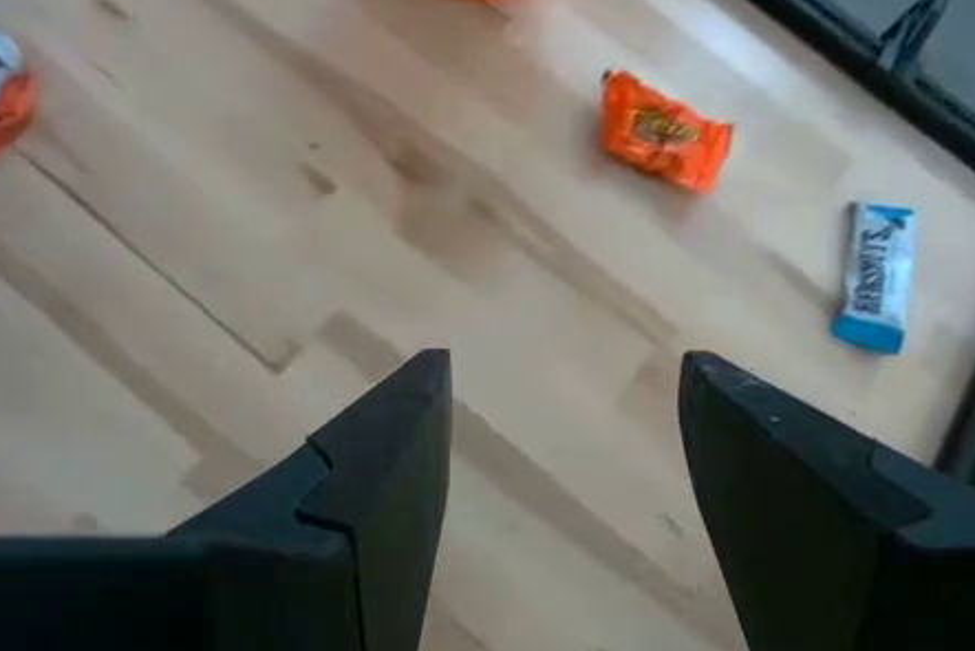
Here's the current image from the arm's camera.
Along the direction of approach, how far does the orange-wrapped candy at column 665, row 140 lie ahead of the tips? Round it. Write numbers in words. Eleven inches.
State whether the orange-wrapped candy at column 665, row 140 appears left or right of the gripper. Right.
